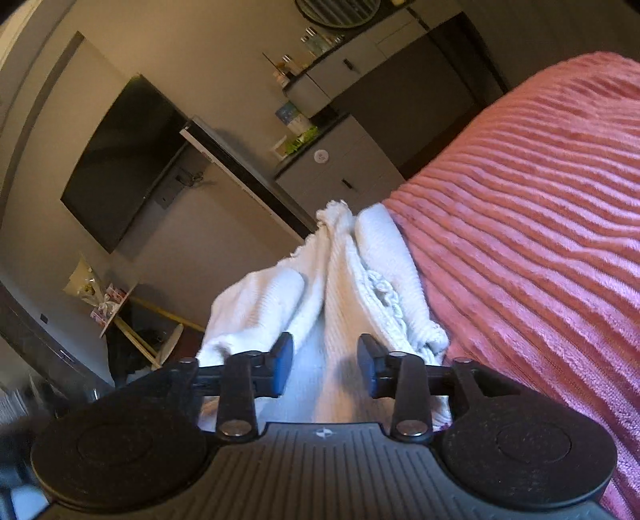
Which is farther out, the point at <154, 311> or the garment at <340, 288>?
the point at <154, 311>

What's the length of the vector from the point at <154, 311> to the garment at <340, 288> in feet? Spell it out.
seven feet

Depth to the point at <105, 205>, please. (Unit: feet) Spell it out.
five feet

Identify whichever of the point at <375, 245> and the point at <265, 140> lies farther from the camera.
the point at <265, 140>

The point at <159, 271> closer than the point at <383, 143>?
no

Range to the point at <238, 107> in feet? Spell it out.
four feet

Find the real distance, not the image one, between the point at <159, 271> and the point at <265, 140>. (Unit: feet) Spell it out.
four feet

